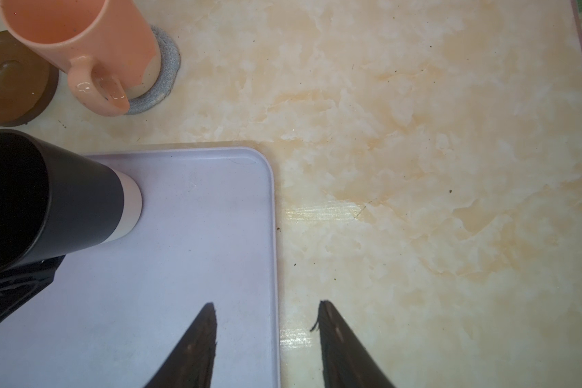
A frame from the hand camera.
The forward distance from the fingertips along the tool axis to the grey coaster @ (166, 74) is twenty-three centimetres.
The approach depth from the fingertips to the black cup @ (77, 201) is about eight centimetres.
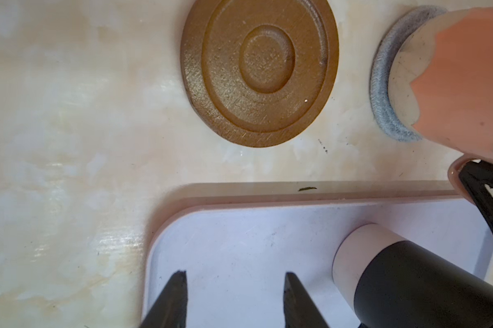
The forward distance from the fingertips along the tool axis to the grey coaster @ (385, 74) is fifteen centimetres.
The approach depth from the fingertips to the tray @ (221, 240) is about eight centimetres.
